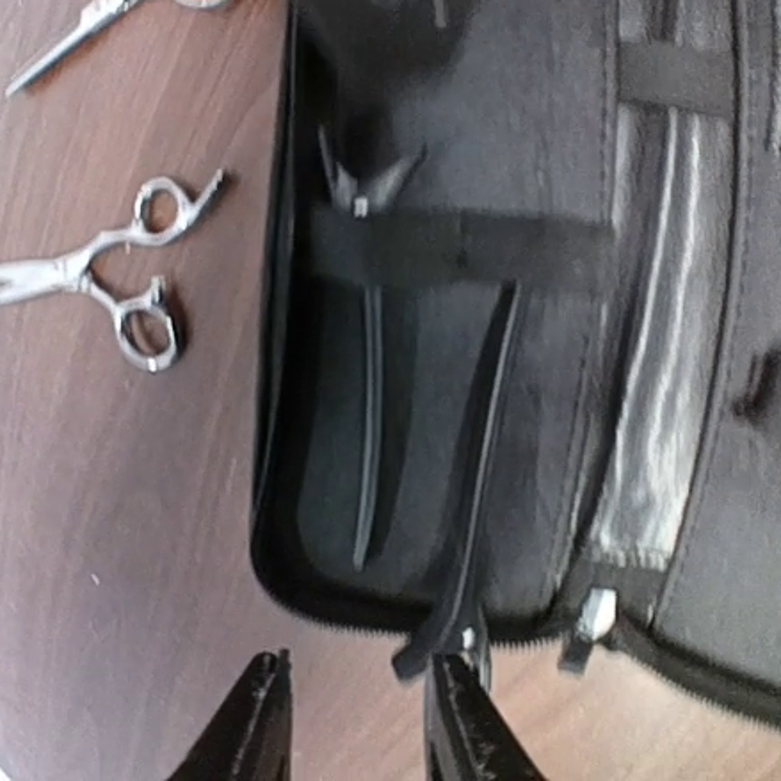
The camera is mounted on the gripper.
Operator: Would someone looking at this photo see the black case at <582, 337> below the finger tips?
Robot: no
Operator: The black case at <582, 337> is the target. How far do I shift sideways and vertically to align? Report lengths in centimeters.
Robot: 5.5 centimetres to the right and 3.7 centimetres up
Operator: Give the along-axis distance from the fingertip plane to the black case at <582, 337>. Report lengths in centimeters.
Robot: about 6.9 centimetres
